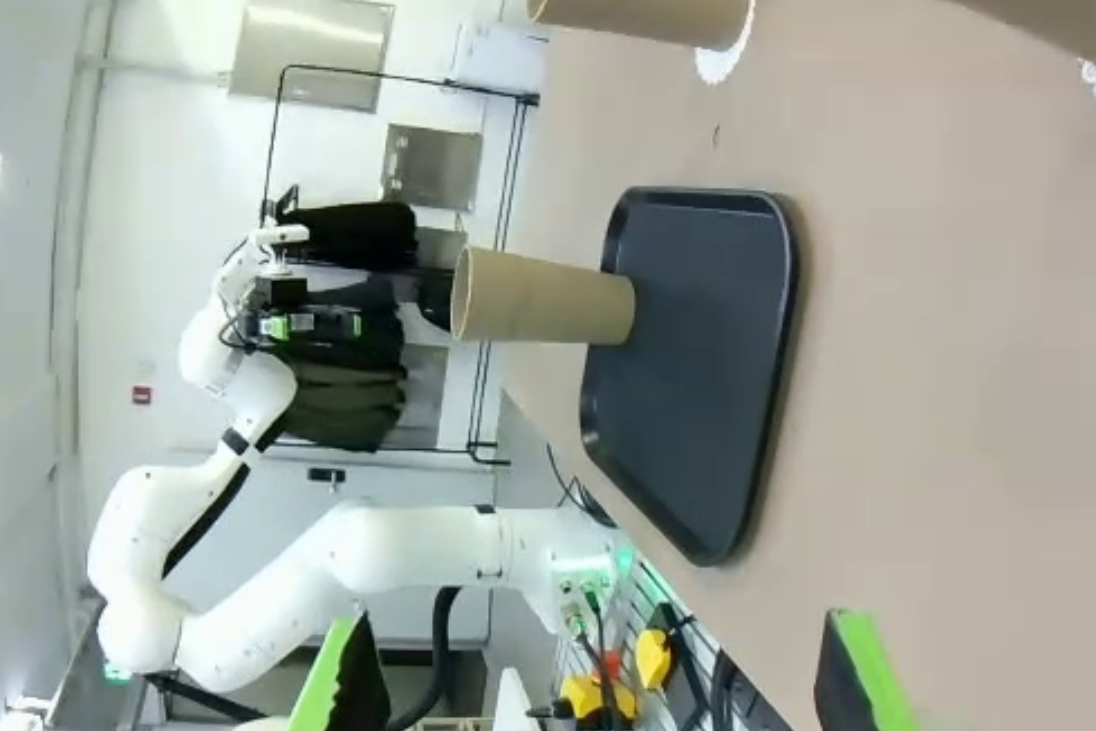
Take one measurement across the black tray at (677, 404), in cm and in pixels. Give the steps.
Real span ≈ 26.5 cm
Opposite edges: (659, 528), (712, 192)
Span in the image = √((712 - 659)² + (528 - 192)²) = 340 px
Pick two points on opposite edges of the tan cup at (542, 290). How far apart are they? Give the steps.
Real span ≈ 7.2 cm
Opposite edges: (541, 342), (544, 261)
Span in the image = √((544 - 541)² + (342 - 261)²) = 81 px
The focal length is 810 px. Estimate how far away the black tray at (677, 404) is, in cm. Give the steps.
Distance from the camera = focal length · real span / span in the image = 810 · 26.5 / 340 = 63.1 cm
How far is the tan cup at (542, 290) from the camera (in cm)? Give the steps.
Distance from the camera = focal length · real span / span in the image = 810 · 7.2 / 81 = 72.0 cm
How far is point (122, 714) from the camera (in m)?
4.280
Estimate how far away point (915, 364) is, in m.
0.389
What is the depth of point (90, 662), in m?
4.235
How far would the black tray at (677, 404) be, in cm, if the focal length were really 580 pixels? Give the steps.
Distance from the camera = focal length · real span / span in the image = 580 · 26.5 / 340 = 45.2 cm
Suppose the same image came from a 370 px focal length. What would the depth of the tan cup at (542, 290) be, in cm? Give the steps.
Distance from the camera = focal length · real span / span in the image = 370 · 7.2 / 81 = 32.9 cm
